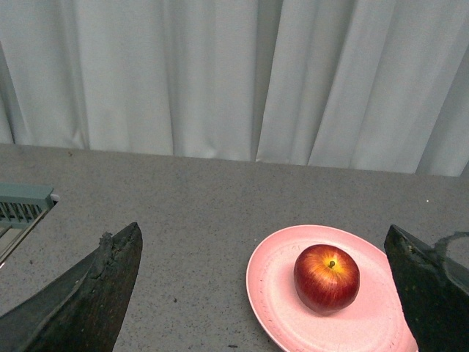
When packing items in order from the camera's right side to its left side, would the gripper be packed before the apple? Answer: no
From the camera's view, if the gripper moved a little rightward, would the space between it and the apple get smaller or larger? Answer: smaller
